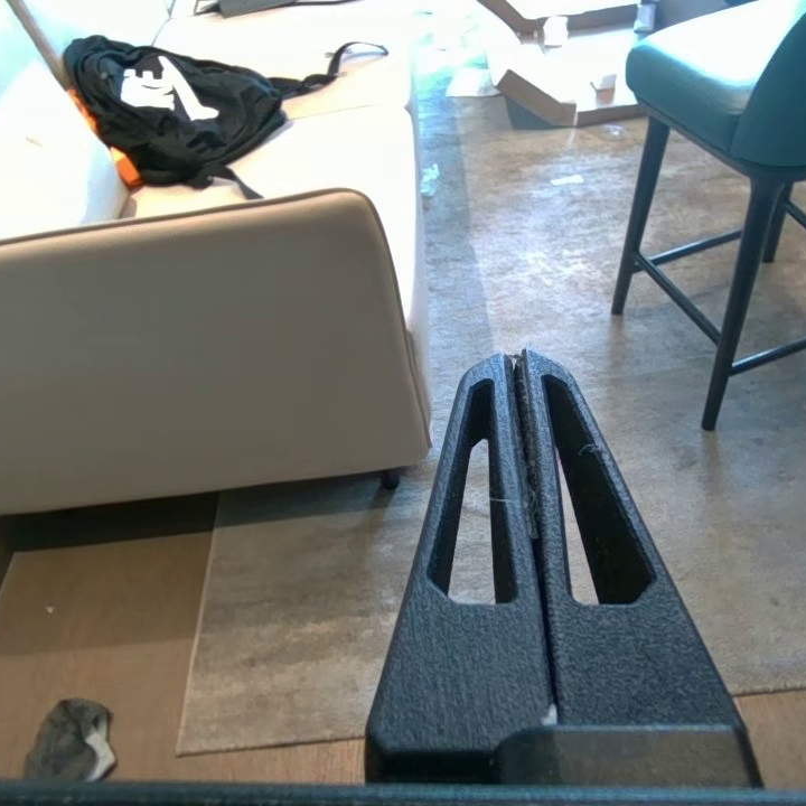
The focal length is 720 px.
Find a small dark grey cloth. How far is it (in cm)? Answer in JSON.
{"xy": [68, 742], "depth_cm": 111.2}
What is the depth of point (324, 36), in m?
1.870
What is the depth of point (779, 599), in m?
1.158
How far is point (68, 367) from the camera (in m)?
1.003
